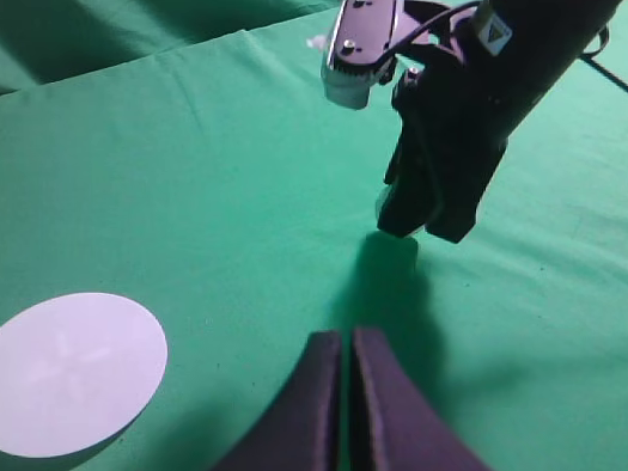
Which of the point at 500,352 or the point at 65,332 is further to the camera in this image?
the point at 65,332

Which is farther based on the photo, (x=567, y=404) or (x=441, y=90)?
(x=567, y=404)

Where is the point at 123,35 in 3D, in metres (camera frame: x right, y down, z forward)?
(-0.224, -0.237, 0.704)

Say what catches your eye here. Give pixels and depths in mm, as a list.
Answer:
- white round plate (65, 373): 385 mm

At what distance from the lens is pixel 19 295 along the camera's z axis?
0.446 meters

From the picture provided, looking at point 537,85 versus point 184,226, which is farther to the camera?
point 184,226

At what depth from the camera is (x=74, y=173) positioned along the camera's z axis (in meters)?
0.550

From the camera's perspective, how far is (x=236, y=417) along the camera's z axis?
13.98 inches

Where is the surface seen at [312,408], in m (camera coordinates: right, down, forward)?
(0.000, 0.025, 0.087)

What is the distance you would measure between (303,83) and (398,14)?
1.056 feet

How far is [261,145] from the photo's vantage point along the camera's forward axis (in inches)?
21.69

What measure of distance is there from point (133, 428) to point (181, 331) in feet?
0.229

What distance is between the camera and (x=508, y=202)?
45.8 cm

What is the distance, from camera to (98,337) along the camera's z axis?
1.321 ft

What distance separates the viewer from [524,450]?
1.050 ft

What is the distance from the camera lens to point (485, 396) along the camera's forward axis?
345 millimetres

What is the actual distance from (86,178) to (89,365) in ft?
0.700

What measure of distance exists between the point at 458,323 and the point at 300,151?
0.231 meters
